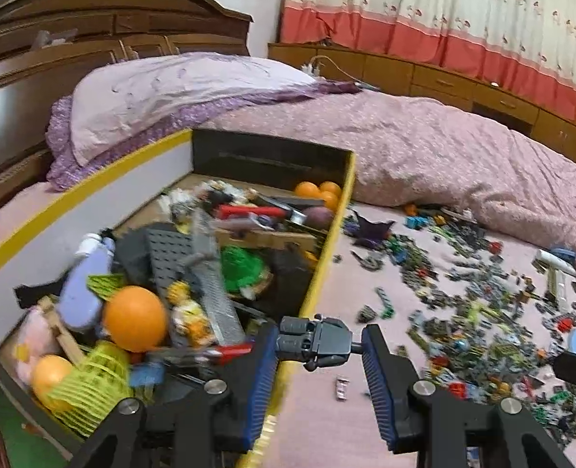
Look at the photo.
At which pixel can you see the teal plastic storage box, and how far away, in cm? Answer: This image doesn't seem to have a teal plastic storage box in it.
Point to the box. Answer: (320, 276)
